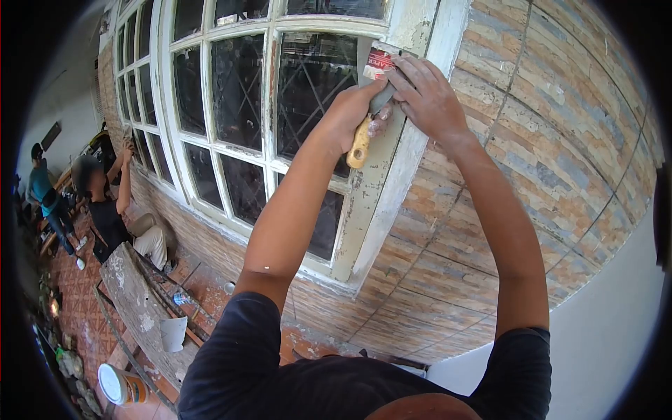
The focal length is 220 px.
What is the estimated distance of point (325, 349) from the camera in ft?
4.26

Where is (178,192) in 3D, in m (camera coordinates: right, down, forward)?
(-0.889, -0.134, 0.904)

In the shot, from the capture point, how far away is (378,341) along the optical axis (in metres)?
1.12

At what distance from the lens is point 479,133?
1.000 ft

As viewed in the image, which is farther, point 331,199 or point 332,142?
point 331,199

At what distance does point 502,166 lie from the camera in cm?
31.9

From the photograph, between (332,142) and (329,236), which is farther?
(329,236)

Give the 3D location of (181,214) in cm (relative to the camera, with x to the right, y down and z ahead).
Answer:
(-97.9, -1.7, 103.6)

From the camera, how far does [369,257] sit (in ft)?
2.17

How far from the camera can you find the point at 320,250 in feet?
2.49

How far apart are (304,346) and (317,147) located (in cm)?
142.6

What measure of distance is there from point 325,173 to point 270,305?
0.20 m

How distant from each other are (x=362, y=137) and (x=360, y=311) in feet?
2.64

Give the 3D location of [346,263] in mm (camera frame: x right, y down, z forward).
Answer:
(13, 156, 721)

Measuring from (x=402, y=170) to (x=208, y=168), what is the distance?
2.392ft

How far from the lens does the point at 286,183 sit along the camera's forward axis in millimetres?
288

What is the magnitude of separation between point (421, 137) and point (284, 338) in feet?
4.89

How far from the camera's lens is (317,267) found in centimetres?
81.2

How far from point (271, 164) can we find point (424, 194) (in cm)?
39.8

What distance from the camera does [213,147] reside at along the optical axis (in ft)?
1.94
